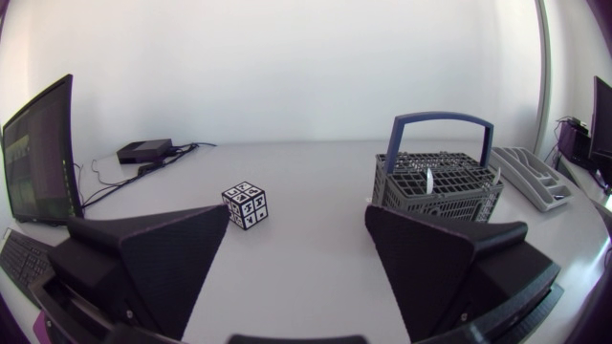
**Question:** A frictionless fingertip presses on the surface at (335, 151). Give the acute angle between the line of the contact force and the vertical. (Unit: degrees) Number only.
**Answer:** 0

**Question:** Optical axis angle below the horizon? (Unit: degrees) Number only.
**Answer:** 28

